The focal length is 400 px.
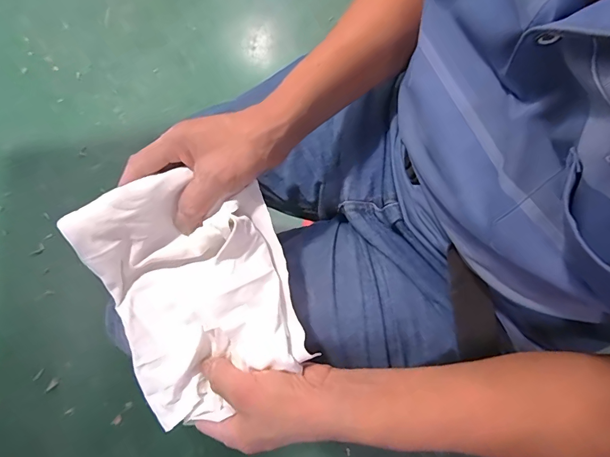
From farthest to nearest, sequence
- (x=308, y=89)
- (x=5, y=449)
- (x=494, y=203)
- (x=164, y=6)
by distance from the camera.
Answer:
1. (x=164, y=6)
2. (x=5, y=449)
3. (x=308, y=89)
4. (x=494, y=203)

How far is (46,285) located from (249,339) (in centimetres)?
86.2

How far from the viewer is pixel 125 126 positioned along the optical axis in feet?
3.692

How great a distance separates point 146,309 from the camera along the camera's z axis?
1.083 feet

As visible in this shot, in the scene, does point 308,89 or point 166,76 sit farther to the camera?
point 166,76

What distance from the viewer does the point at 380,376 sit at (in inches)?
11.92

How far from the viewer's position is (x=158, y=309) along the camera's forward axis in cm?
33.4

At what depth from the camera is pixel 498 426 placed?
273mm

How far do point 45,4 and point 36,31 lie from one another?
87 millimetres

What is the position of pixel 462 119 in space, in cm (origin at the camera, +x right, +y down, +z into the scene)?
(10.4, -7.2, 26.2)

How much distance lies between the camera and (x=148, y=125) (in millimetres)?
1148

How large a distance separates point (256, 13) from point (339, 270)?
117.9 centimetres

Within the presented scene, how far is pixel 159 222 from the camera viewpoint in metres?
0.320

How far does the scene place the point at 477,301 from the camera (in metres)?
0.327

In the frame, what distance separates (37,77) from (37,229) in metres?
0.478

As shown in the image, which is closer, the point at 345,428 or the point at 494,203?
the point at 494,203

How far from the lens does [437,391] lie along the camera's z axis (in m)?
0.286

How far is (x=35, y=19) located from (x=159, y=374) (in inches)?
53.06

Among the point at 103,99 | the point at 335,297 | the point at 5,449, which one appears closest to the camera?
the point at 335,297

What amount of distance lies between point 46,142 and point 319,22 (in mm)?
901

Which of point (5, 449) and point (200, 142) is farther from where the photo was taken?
point (5, 449)

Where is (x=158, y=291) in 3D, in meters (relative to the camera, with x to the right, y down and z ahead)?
(-0.125, 0.054, 0.338)

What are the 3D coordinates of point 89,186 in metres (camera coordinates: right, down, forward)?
(-0.578, -0.113, 1.057)
